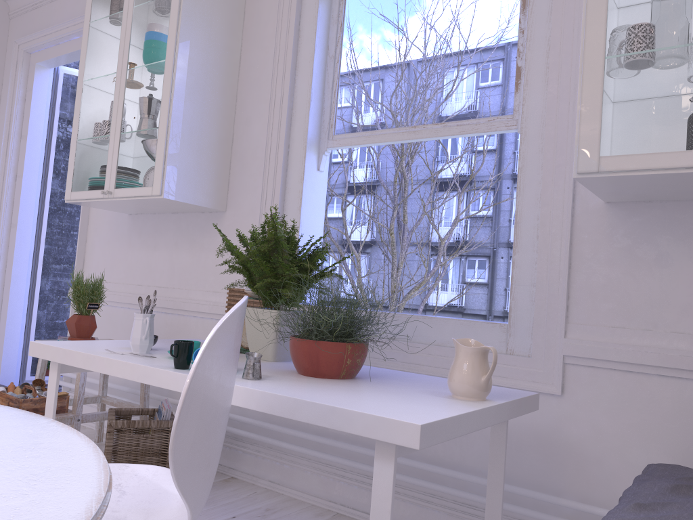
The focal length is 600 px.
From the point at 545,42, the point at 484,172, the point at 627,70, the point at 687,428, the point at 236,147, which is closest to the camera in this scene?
the point at 627,70

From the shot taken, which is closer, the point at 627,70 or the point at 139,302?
the point at 627,70

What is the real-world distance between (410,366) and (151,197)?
1.41m

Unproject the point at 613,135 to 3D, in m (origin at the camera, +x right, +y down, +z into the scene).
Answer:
(0.72, -0.33, 1.61)

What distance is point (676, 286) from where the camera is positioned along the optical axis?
6.03ft

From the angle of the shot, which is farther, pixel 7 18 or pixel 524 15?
pixel 7 18

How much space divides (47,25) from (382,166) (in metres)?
3.45

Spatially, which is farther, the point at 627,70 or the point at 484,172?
the point at 484,172

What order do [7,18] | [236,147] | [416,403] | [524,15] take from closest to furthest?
1. [416,403]
2. [524,15]
3. [236,147]
4. [7,18]

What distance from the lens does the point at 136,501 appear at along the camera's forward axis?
3.83 feet

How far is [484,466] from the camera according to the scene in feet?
6.99

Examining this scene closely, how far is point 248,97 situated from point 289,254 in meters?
1.27

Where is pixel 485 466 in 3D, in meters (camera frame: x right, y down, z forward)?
(0.49, 0.73, 2.13)

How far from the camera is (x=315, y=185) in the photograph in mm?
2867

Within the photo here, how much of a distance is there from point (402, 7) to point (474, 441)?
1.88 m

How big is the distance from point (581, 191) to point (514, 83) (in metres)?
0.58

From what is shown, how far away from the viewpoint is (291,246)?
2057 millimetres

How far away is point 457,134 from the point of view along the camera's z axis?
97.1 inches

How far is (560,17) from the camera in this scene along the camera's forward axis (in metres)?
2.13

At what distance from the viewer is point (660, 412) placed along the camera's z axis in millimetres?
1832

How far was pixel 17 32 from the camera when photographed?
4.54 m

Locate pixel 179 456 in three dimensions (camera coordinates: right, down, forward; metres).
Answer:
(-0.26, 0.30, 0.92)

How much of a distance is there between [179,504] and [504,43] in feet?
6.76
